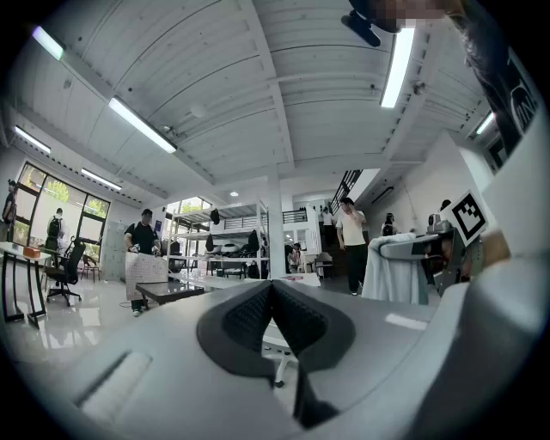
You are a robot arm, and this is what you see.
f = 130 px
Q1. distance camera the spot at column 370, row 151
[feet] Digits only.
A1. 7.2

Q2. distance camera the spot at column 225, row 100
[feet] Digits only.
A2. 4.3

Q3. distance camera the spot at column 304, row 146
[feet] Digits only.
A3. 7.3

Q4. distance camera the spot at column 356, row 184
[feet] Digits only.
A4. 12.4

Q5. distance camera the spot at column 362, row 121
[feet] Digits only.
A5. 5.2

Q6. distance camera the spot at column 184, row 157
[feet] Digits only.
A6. 6.8

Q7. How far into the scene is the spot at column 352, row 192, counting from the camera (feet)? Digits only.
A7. 13.6

